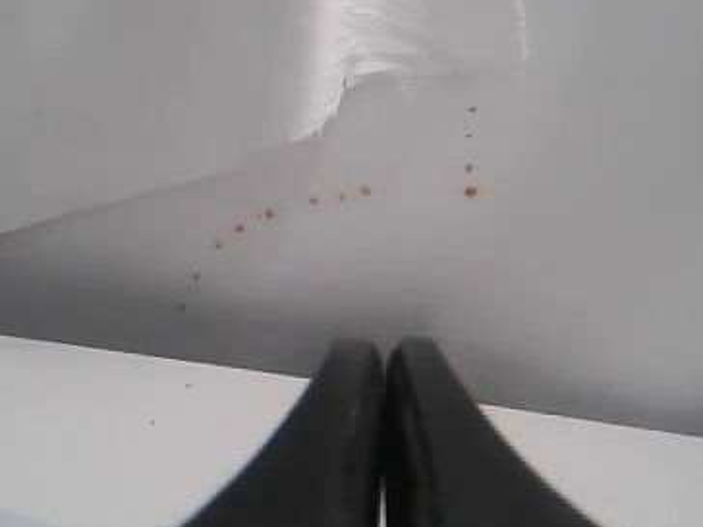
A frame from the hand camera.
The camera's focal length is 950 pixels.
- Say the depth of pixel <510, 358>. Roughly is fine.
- Roughly 75 centimeters from the viewpoint.
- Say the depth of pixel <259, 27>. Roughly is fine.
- Roughly 67 centimeters from the viewpoint.
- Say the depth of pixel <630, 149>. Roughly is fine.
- Roughly 67 centimeters from the viewpoint.
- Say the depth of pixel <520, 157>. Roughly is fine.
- Roughly 69 centimeters from the viewpoint.
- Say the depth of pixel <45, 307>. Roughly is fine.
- Roughly 83 centimeters from the viewpoint.
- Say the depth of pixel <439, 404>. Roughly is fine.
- Roughly 10 centimeters from the viewpoint.
